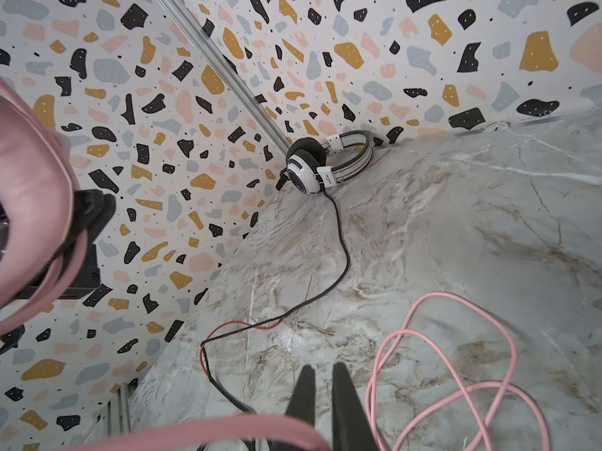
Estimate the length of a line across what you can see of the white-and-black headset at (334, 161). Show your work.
Actual span ≈ 19.7 cm
Edges: (284, 169), (371, 156)
Span in the image = sqrt((371 - 284)^2 + (169 - 156)^2) = 88 px
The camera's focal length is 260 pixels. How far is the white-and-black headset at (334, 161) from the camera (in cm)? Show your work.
Depth = focal length * actual span / span in the image = 260 * 19.7 / 88 = 58.2 cm
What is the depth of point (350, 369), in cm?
31.7
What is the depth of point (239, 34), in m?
0.60
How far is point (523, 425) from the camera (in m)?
0.21
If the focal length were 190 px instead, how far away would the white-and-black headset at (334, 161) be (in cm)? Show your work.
Depth = focal length * actual span / span in the image = 190 * 19.7 / 88 = 42.5 cm
